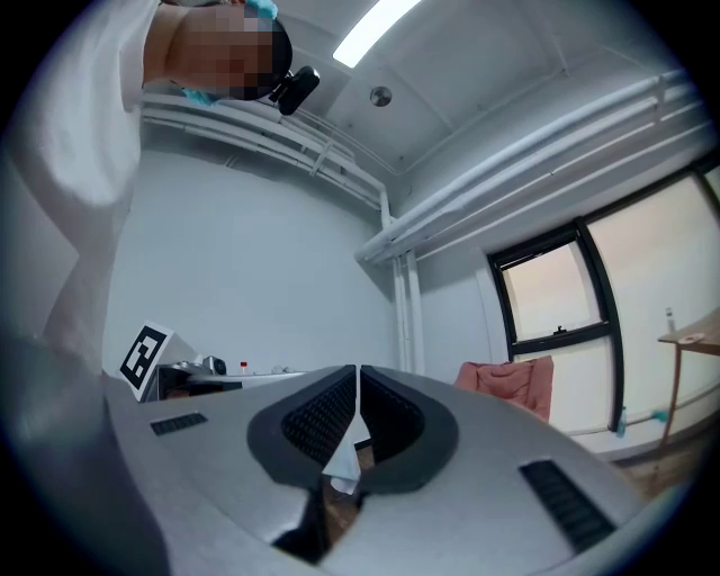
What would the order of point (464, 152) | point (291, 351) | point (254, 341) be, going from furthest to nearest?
point (464, 152), point (291, 351), point (254, 341)

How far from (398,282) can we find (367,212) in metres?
1.198

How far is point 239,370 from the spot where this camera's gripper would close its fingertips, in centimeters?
123.2

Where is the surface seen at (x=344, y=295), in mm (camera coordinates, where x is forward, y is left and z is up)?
(1610, 156, -112)

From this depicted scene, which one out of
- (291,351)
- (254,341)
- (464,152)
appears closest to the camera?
(254,341)

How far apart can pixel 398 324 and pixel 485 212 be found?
1264 millimetres

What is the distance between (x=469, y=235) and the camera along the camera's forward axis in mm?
1350

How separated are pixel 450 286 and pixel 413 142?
178.9 cm

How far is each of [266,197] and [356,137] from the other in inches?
50.58

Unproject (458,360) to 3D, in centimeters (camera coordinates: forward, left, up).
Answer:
(120.9, -80.4, -63.5)

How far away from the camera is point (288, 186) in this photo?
1593 mm

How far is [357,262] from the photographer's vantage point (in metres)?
1.850

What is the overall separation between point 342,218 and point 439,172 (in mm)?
1202

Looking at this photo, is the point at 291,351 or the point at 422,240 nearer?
the point at 291,351

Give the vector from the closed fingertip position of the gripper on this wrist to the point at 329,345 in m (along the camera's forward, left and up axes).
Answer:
(1.233, 0.259, -0.465)

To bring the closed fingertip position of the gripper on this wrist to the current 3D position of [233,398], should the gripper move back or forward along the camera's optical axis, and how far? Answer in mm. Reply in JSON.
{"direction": "back", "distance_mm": 51}

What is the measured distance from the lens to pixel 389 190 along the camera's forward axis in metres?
2.099

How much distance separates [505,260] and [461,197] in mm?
729

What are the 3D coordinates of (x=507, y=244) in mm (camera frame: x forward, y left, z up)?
(1209, -1315, 350)

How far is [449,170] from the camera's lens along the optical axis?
4.609 ft

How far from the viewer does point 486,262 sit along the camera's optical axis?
1.226 metres

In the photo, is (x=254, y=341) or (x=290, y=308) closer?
(x=254, y=341)

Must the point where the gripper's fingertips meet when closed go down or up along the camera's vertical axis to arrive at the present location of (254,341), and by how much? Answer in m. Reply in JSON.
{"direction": "down", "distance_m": 0.346}

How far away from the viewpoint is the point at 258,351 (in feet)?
3.310

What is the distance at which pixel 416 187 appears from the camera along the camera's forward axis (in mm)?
1743

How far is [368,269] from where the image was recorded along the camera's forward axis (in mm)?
1933

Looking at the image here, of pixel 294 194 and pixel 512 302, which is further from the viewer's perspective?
pixel 294 194
